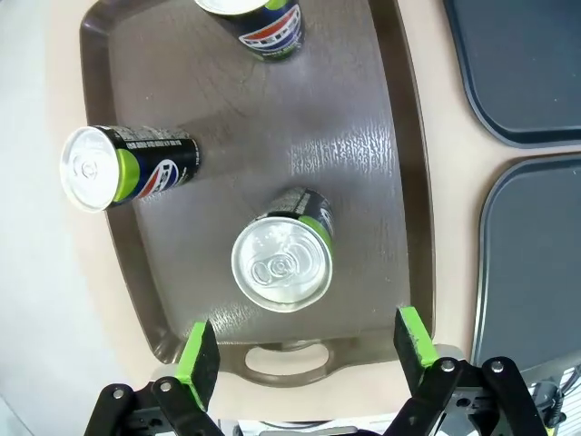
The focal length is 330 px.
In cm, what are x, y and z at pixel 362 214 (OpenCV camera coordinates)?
(6.1, -0.6, 27.2)

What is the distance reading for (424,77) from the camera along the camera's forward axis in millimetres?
239

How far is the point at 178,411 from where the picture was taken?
0.293 feet

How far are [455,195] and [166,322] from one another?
31.2 cm

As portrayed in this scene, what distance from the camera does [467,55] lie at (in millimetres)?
226

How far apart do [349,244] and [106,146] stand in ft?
0.669

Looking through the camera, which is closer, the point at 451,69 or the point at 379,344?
the point at 451,69

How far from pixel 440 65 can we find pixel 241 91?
0.555 ft

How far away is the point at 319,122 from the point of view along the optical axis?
0.844 ft

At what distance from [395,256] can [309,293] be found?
139mm

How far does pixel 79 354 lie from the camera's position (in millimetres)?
380

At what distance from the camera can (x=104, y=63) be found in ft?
0.855

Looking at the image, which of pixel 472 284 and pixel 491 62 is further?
pixel 472 284

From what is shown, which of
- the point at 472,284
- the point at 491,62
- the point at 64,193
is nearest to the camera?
the point at 491,62

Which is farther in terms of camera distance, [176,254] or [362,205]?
[176,254]

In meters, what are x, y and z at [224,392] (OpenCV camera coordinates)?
(-0.078, 0.202, 0.348)

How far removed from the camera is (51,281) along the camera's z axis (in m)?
0.349

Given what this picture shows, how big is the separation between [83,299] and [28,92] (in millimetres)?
268

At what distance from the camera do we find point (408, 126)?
239 millimetres

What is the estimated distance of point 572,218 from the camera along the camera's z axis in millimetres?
246

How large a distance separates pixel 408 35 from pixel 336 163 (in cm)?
12.7

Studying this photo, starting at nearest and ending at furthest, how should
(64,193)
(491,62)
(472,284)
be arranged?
(491,62) < (472,284) < (64,193)

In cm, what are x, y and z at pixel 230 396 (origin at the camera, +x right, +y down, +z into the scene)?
(-7.2, 20.7, 34.9)
